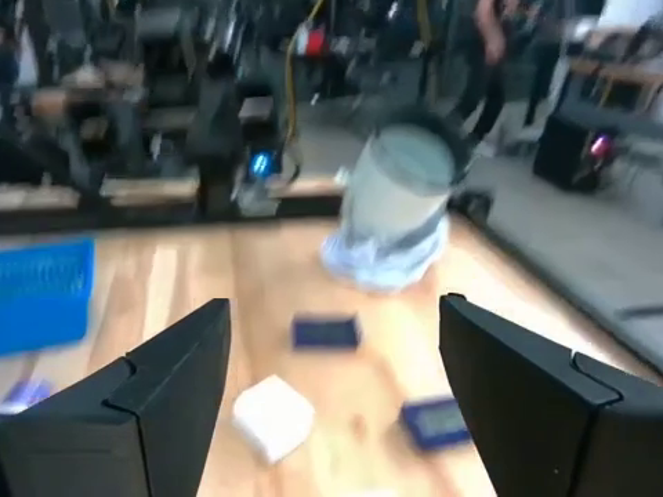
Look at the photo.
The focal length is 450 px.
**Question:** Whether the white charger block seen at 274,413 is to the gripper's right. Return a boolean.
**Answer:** false

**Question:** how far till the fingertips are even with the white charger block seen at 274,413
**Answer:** Approximately 161 millimeters.

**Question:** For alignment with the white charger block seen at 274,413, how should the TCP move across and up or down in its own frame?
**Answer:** Left: 30 millimeters, down: 168 millimeters.

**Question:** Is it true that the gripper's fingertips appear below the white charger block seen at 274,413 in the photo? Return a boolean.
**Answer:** False.

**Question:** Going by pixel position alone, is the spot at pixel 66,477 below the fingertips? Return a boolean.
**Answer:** True.

